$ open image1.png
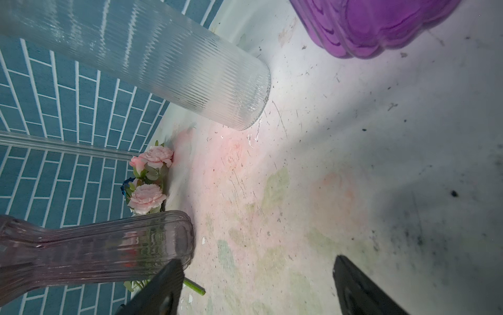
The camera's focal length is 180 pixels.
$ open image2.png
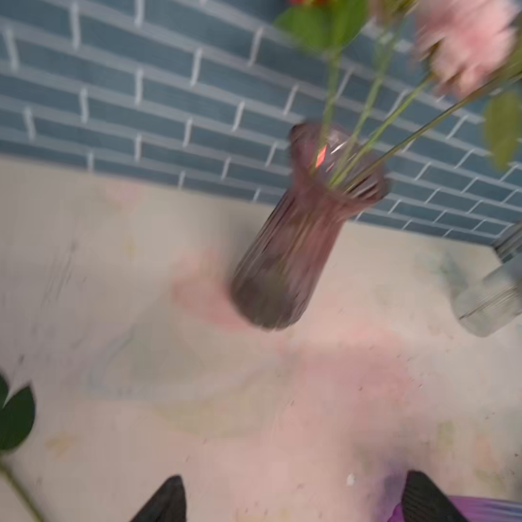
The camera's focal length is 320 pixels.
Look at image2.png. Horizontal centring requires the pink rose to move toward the left.
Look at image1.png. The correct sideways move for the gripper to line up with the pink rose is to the left.
